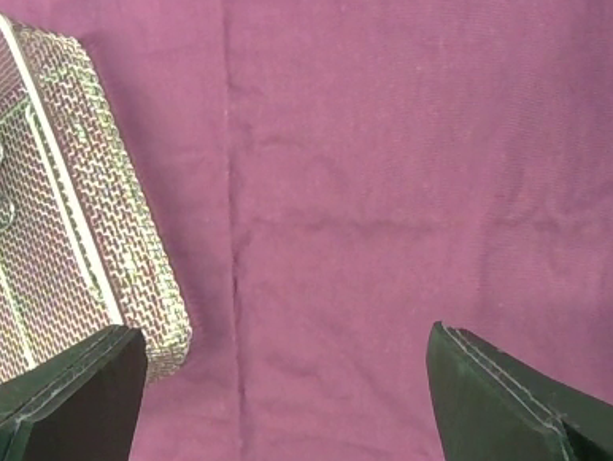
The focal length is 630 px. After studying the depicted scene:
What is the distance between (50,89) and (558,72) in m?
0.277

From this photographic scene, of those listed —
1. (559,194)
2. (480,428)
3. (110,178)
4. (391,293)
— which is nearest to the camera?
(480,428)

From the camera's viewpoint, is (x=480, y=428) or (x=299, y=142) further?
(x=299, y=142)

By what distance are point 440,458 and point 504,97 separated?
179mm

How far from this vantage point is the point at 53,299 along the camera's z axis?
0.448 metres

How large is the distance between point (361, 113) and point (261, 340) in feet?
0.463

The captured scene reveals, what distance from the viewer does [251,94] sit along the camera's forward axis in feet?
1.177

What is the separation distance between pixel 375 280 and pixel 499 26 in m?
0.135

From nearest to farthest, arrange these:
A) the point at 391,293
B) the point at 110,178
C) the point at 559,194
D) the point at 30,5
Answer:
the point at 559,194 → the point at 391,293 → the point at 110,178 → the point at 30,5

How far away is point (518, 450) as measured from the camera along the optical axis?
0.307ft

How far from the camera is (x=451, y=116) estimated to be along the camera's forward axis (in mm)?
304

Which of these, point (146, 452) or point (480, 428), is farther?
point (146, 452)

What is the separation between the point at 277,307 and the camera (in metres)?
0.357

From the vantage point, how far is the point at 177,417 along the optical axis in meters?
0.398

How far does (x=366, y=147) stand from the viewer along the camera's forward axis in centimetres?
32.6

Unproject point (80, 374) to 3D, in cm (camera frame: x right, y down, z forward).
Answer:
(-3.9, 2.5, 10.6)

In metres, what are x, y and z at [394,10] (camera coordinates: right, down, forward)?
(0.044, -0.109, 0.316)

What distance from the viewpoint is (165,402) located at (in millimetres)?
402

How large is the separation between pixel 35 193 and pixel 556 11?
1.174 feet

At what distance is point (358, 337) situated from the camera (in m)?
0.333

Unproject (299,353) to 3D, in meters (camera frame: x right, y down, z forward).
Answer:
(-0.004, 0.070, 0.351)

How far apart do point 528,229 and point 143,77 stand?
251mm

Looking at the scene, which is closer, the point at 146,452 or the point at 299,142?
the point at 299,142
